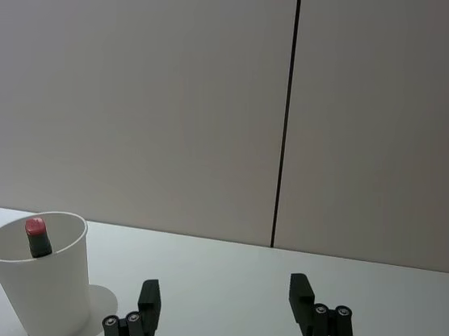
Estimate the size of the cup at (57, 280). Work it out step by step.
Real size: about 12.9 cm
Edges: (22, 217), (83, 326)
Apparent size = sqrt((83 - 22)^2 + (326 - 217)^2) = 125 px
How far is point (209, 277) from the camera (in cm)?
42.3
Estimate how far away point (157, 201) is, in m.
0.500
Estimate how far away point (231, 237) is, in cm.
49.9
